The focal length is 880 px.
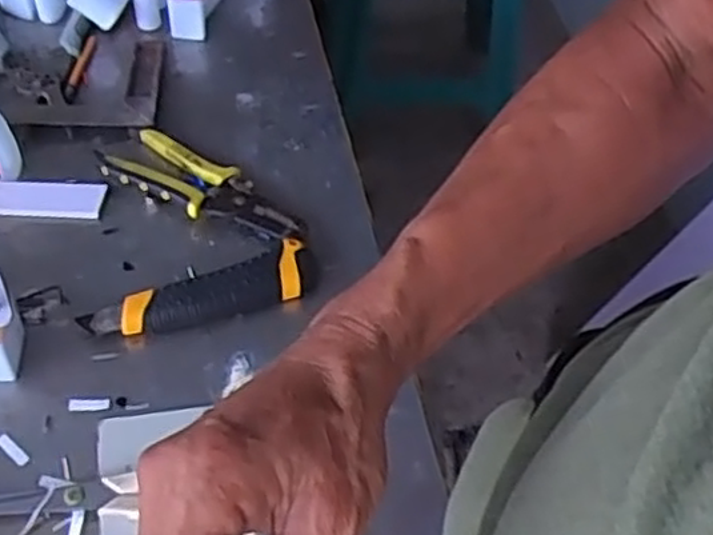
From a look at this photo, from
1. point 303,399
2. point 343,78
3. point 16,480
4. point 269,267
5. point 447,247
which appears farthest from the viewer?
point 343,78

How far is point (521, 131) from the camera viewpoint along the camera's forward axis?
381mm

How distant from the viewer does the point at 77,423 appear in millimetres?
533

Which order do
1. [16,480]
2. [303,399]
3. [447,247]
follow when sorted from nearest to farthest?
[303,399]
[447,247]
[16,480]

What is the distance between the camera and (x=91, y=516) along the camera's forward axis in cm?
49.5

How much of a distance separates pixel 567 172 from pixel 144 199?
1.199ft

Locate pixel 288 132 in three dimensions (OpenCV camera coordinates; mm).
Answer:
(-55, -109, 709)

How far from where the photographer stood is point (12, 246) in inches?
24.31

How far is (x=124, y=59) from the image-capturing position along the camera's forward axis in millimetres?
757

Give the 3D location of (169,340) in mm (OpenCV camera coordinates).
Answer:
(-124, 49, 578)

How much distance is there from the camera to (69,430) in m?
0.53

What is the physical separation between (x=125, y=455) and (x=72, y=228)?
195mm

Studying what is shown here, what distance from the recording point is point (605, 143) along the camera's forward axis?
0.38 meters

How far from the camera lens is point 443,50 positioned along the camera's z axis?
6.718 ft

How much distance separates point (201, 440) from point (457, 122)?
1524 mm

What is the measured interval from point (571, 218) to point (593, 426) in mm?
100

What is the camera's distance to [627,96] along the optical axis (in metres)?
0.39

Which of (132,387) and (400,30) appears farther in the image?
(400,30)

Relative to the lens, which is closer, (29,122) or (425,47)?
(29,122)

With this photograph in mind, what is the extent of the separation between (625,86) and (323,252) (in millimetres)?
284

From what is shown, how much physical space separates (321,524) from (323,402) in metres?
0.04

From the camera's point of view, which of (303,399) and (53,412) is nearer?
(303,399)

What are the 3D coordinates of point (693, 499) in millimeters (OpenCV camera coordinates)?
(95, 66, 263)
